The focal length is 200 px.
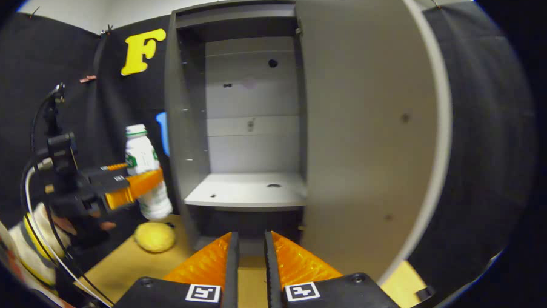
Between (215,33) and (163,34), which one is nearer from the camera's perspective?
(215,33)

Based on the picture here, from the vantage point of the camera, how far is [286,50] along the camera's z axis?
0.645 meters

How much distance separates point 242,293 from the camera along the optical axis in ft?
1.453

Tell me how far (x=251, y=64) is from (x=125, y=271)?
1.005 metres

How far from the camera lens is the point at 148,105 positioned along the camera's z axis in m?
0.791

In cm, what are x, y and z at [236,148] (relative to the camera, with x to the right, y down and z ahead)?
(-13.7, -2.4, 71.0)

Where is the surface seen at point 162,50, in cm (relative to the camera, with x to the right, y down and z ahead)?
(-56.2, -61.2, 75.0)

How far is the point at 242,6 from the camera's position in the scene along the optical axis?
385 mm

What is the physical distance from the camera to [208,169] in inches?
27.10

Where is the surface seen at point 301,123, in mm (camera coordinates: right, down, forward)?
(103, -123, 696)

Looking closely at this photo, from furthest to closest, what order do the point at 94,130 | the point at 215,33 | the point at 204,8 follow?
the point at 94,130 → the point at 215,33 → the point at 204,8

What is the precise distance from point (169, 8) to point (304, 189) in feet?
4.257

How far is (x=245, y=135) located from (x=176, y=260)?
605 millimetres

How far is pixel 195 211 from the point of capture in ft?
1.761

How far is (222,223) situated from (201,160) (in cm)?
29.0

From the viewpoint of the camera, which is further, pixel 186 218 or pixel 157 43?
pixel 157 43

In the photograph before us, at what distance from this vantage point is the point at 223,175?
0.699 m

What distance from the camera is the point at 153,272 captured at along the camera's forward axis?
0.465 m

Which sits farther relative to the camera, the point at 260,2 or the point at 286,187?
the point at 286,187

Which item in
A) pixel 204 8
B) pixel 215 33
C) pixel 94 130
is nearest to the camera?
pixel 204 8

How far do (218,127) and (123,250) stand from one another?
2.393 feet

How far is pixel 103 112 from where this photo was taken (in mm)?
737

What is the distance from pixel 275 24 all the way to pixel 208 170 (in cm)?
62.3
